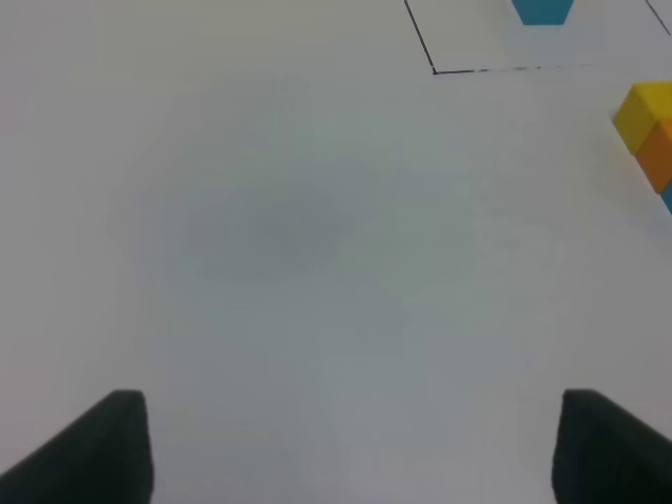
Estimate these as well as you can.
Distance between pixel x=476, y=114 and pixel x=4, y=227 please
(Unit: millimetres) 346
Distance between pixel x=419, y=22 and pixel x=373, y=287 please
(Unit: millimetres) 277
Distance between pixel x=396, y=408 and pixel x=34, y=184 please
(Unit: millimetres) 280
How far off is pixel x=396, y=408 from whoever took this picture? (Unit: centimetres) 36.2
